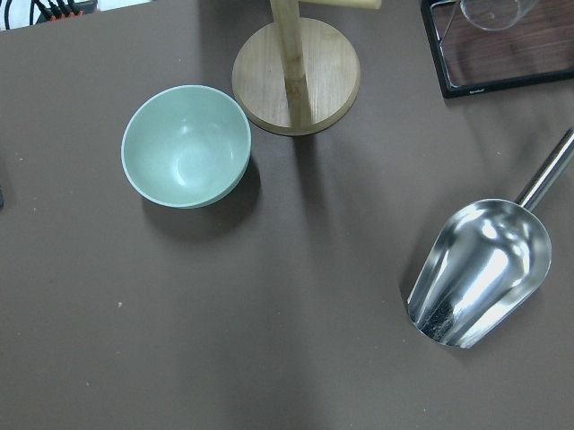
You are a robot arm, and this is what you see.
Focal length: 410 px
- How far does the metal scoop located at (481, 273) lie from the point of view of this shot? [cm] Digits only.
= 39.6
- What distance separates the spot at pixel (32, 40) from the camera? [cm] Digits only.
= 53.8
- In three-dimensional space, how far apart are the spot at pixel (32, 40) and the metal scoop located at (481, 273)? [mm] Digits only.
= 607
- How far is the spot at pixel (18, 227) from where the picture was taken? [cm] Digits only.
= 47.4
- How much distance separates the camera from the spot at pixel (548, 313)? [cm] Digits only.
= 40.2
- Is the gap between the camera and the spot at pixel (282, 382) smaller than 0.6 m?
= yes
